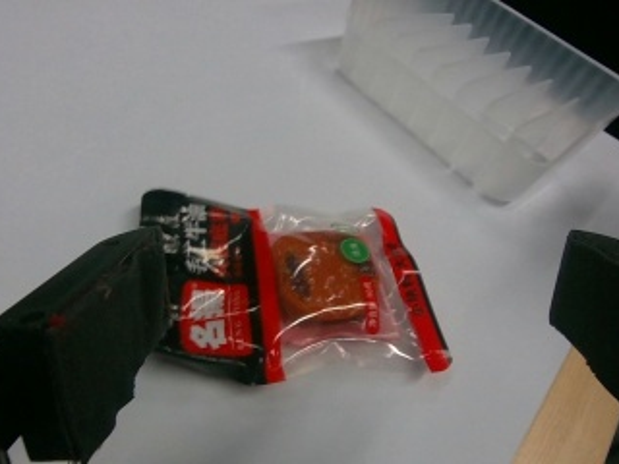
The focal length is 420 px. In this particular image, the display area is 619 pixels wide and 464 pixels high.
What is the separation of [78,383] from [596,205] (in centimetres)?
44.2

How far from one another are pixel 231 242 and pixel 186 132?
116 mm

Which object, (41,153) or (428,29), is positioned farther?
(428,29)

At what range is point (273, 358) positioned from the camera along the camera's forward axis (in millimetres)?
190

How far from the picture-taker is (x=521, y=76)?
15.07 inches

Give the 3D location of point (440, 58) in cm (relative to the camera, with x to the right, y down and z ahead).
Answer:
(11.0, -14.5, 34.8)

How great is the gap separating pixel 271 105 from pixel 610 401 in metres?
0.324

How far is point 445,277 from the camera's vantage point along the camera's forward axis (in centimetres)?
27.5

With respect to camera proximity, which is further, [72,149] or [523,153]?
[523,153]

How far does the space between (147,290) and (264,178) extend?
214 millimetres

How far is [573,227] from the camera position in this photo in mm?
350

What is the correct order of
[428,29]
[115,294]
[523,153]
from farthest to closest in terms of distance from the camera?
[428,29], [523,153], [115,294]

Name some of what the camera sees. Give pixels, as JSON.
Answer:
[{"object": "clear red-edged packet", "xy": [337, 281]}]

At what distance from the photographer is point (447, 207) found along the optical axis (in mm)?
321

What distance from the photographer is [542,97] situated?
1.263 feet

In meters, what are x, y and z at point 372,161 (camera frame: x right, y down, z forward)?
(0.050, -0.056, 0.335)

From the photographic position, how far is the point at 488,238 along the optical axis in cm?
31.1

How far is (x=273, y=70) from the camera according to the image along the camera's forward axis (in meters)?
0.384
